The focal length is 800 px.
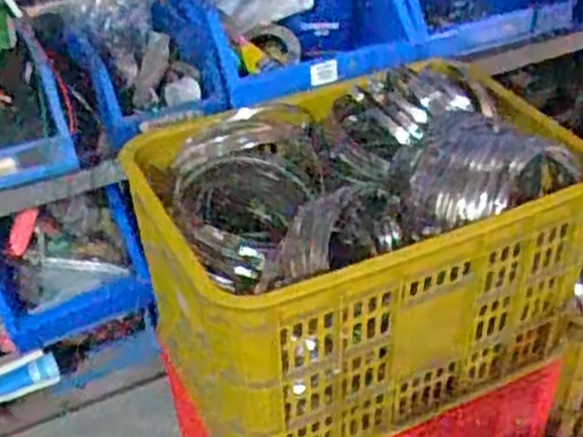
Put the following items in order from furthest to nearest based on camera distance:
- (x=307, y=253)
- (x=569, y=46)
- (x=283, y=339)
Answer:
(x=569, y=46), (x=307, y=253), (x=283, y=339)

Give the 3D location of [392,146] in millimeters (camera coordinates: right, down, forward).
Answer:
(125, -89, 982)

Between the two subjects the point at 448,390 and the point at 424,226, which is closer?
the point at 424,226

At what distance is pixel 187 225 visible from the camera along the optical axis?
0.922 m

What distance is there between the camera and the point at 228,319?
0.829m

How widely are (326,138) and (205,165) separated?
15.8 centimetres

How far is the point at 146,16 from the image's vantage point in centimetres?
115.8

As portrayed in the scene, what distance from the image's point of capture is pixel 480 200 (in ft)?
3.063

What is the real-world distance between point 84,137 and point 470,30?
1.983 feet

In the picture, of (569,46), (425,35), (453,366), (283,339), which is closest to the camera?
(283,339)

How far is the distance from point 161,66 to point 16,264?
1.171 feet

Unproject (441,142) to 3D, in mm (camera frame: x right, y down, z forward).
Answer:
(183, -93, 964)

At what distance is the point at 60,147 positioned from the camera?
1.092 meters

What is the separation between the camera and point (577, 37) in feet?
4.553

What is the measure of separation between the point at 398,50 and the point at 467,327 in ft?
1.547

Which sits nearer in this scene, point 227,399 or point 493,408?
point 227,399

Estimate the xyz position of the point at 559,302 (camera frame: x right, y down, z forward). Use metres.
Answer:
(0.364, 0.114, 1.060)

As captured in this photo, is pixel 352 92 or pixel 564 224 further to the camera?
pixel 352 92

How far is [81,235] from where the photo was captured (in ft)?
4.044

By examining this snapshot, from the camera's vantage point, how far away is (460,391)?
1.068 m

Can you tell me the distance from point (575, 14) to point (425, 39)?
298 mm

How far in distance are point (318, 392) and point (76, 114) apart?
50.3cm

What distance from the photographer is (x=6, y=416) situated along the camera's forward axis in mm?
1318
